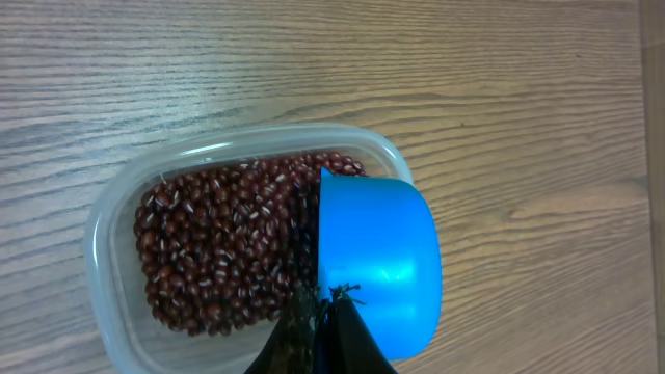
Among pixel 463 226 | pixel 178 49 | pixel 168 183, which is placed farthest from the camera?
pixel 463 226

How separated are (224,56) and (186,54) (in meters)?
0.023

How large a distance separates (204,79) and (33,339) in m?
0.174

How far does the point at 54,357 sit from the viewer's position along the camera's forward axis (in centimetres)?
18.6

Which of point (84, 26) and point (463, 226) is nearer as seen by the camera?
point (84, 26)

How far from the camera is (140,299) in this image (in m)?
0.201

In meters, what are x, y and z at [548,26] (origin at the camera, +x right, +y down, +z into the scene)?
(0.225, -0.163, 0.344)

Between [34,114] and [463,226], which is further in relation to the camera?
[463,226]

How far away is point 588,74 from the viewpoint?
374 mm

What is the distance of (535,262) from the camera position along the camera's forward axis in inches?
13.66

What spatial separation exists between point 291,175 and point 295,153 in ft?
0.041

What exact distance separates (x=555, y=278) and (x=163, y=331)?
1.246ft

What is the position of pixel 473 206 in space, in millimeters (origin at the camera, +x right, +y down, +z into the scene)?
(132, 19, 309)

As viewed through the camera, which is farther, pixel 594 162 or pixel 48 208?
pixel 594 162

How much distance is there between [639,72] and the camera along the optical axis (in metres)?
0.414

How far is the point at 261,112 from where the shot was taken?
0.228 m

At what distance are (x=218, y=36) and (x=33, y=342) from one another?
0.205 meters

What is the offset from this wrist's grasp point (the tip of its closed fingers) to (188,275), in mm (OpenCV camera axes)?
(-73, 12, 80)

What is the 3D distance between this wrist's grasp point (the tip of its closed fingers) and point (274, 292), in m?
0.095

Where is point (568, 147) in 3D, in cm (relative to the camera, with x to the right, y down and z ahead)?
(26.0, -4.1, 36.3)

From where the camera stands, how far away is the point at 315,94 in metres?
0.243

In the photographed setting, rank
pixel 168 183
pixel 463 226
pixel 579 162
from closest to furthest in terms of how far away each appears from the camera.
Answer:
pixel 168 183
pixel 463 226
pixel 579 162

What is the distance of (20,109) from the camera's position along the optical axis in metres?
0.177

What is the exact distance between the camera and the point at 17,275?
0.585ft

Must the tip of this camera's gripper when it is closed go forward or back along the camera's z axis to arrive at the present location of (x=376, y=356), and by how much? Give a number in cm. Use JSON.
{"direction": "back", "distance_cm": 3.6}

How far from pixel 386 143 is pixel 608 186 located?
1.208 ft

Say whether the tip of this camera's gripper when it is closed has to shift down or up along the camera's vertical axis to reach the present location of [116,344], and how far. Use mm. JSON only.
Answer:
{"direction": "down", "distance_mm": 30}
